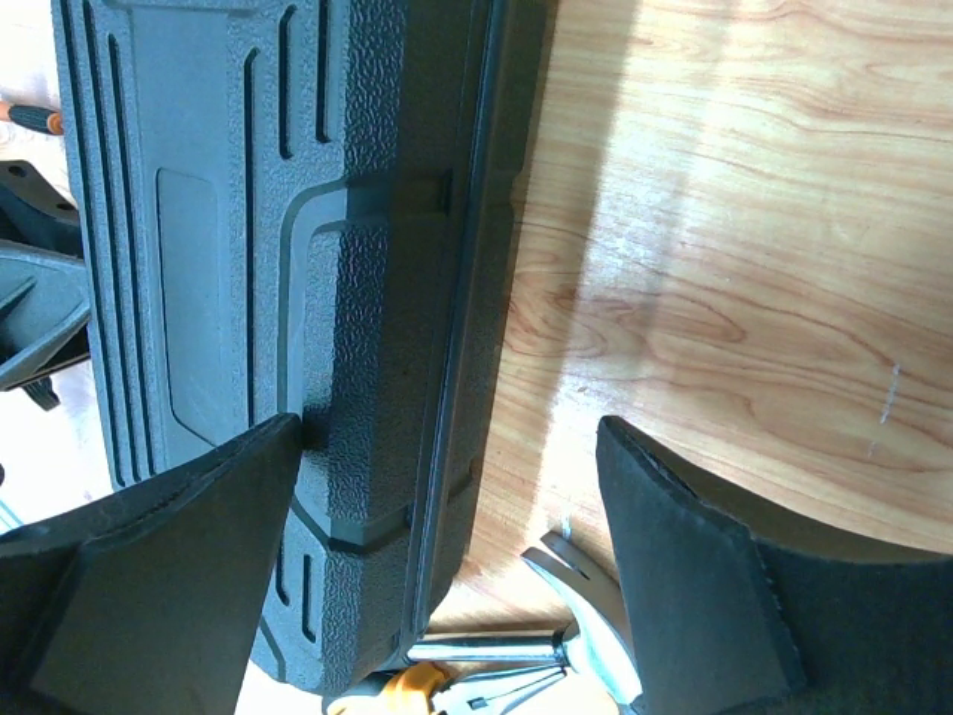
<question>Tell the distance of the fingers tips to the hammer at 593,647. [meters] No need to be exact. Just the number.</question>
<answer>0.09</answer>
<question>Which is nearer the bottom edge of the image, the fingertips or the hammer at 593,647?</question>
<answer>the hammer at 593,647</answer>
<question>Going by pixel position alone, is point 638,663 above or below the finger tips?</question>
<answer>below</answer>
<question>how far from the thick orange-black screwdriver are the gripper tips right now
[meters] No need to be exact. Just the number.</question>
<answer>0.32</answer>
